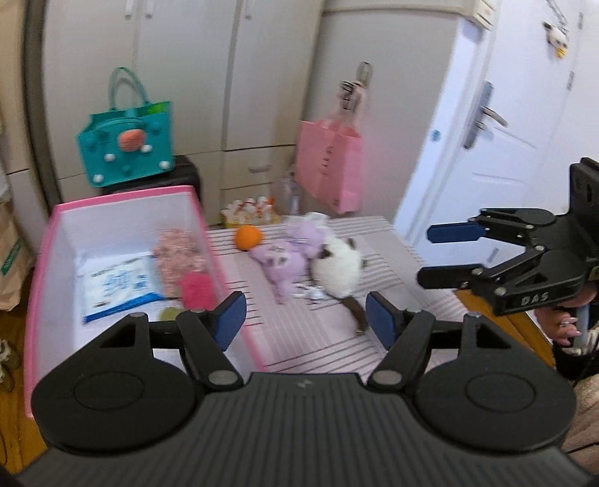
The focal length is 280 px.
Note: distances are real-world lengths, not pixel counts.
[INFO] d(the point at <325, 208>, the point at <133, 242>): 82.9cm
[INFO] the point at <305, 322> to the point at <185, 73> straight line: 91.0cm
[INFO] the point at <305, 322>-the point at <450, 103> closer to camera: The point at <305, 322>
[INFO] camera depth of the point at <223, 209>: 127.4cm
